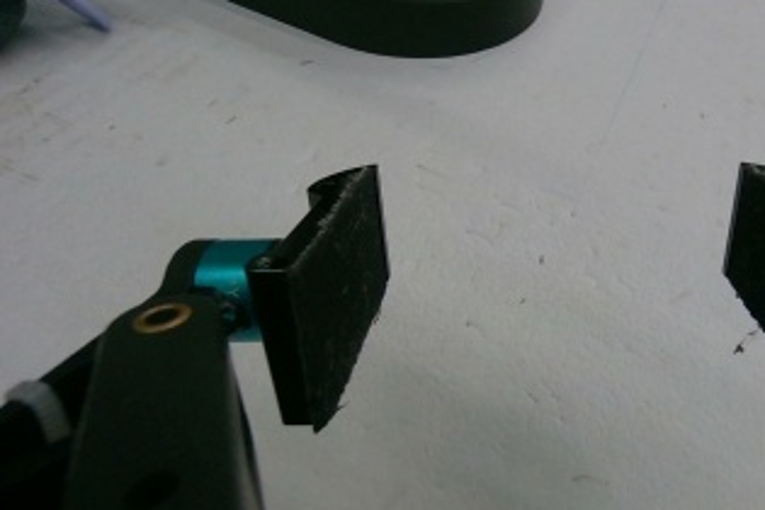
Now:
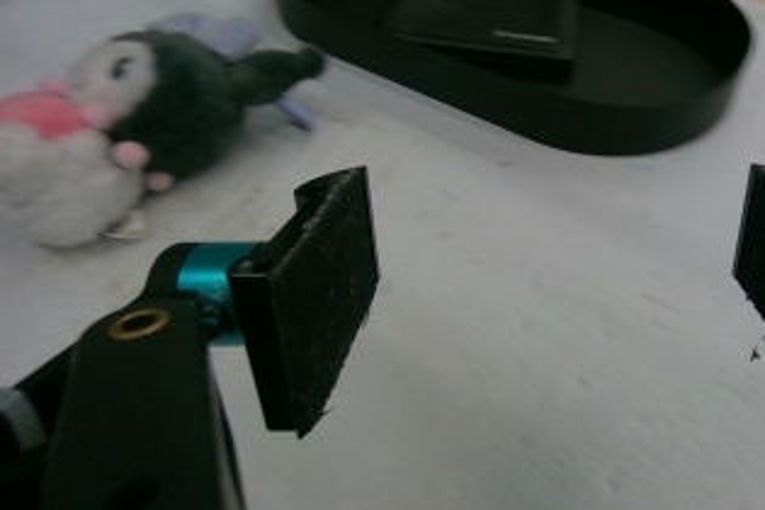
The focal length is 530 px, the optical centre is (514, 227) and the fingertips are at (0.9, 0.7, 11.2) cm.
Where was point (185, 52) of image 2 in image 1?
out of view
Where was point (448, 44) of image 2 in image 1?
out of view
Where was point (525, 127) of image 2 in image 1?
[334, 33]
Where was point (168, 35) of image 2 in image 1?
out of view
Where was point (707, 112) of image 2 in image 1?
[515, 20]
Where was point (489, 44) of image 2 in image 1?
out of view
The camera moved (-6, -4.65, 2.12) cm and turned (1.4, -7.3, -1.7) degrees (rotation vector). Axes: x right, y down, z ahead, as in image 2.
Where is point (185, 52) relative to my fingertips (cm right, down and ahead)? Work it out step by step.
Match in image 1: out of view, so can't triangulate
Depth ≈ 20.7 cm
Right of the camera ≈ -13.0 cm
Down from the camera ≈ -6.9 cm
Offset = (right, down, depth) - fingertips = (-13.0, -6.9, 20.7) - (0.9, 0.7, 11.2) = (-13.9, -7.6, 9.5) cm
Would the fingertips close on that exact spot? no
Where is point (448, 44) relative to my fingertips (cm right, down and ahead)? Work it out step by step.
Match in image 1: out of view, so can't triangulate
Depth ≈ 28.6 cm
Right of the camera = (x - centre x) · depth / focal length = (448 - 514) · 28.6 / 530 = -3.6 cm
Down from the camera = (y - centre y) · depth / focal length = (44 - 227) · 28.6 / 530 = -9.9 cm
Offset = (right, down, depth) - fingertips = (-3.6, -9.9, 28.6) - (0.9, 0.7, 11.2) = (-4.5, -10.6, 17.4) cm
Would the fingertips close on that exact spot? no
